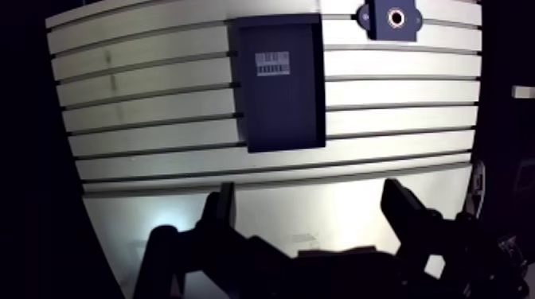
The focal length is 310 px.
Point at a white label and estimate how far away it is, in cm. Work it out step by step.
Position in the image: (271, 63)
Edges: (256, 64), (289, 63)
Size in pixels = √((289 − 256)² + (64 − 63)²) = 33 px
Actual size ≈ 5.1 cm
Distance from the camera = focal length × actual size ÷ size in pixels = 310 × 5.1 ÷ 33 = 47.9 cm
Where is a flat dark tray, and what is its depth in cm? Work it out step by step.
Position in the image: (279, 83)
Edges: (233, 85), (324, 80)
Size in pixels = √((324 − 233)² + (85 − 80)²) = 91 px
Actual size ≈ 14.3 cm
Distance from the camera = focal length × actual size ÷ size in pixels = 310 × 14.3 ÷ 91 = 48.7 cm
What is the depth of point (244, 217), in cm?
55.6
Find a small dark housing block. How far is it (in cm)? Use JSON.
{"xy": [388, 19], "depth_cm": 40.7}
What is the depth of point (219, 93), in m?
0.476
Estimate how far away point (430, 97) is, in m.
0.478
